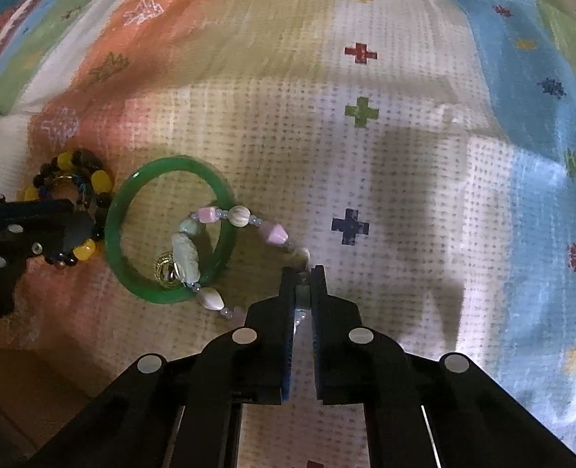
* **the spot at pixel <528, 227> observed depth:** 119 mm
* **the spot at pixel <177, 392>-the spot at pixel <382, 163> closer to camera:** the spot at pixel <177, 392>
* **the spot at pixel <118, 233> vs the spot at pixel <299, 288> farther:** the spot at pixel <118, 233>
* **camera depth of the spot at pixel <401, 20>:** 162 mm
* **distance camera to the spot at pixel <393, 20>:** 162 mm
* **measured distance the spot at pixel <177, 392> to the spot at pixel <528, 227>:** 163 mm
